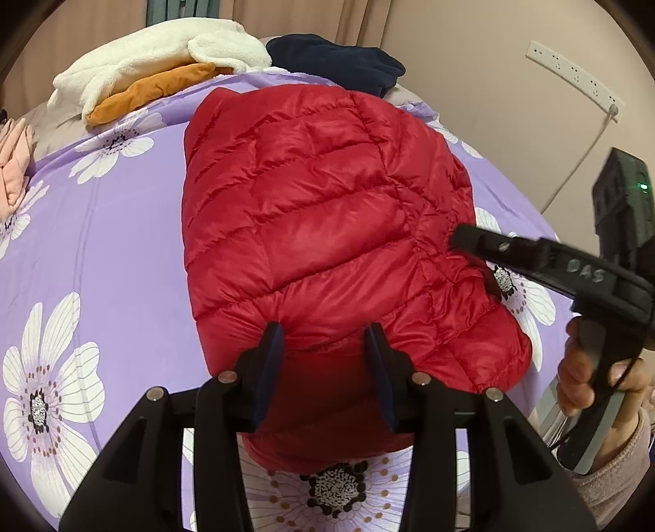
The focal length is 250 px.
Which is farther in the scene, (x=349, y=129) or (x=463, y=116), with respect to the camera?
(x=463, y=116)

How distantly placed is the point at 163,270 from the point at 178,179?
147mm

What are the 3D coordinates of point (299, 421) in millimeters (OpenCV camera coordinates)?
(-14, 73, 106)

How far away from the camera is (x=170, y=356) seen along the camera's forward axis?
15.8 centimetres

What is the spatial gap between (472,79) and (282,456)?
1370 millimetres

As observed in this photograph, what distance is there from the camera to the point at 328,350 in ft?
0.392

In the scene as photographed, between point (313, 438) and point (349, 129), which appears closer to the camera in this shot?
point (313, 438)

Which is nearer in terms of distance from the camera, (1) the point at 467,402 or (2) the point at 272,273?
(1) the point at 467,402

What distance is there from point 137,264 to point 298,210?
7.27 inches

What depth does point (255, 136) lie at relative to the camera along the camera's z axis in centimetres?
14.0

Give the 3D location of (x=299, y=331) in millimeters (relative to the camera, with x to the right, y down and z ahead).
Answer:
(-13, 29, 119)

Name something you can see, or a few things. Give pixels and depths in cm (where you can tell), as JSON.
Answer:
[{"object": "orange garment", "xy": [152, 90], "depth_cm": 33.2}, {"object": "white fleece", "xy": [164, 53]}]

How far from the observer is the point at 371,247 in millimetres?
130

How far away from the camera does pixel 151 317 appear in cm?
17.2

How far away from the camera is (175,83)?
35.3cm

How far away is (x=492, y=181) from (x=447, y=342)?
1.718 ft

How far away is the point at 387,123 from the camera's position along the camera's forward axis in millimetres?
145

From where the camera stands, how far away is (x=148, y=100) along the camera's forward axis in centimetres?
34.2
